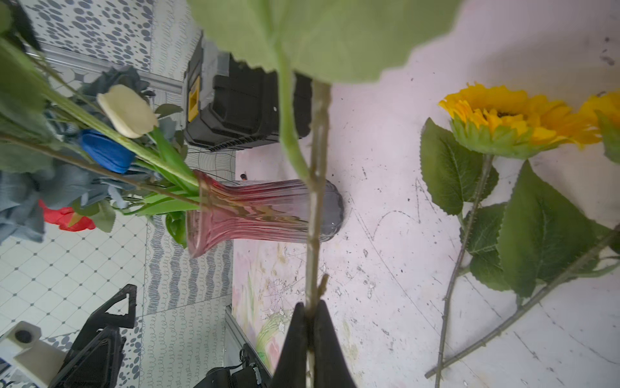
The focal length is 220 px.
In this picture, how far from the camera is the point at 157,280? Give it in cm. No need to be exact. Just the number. 70
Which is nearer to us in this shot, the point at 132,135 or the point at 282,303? point at 132,135
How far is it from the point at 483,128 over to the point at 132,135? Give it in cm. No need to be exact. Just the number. 30
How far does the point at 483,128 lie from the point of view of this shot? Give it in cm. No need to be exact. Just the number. 16
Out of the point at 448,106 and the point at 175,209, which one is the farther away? point at 175,209
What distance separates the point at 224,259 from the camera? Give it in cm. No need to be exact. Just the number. 82
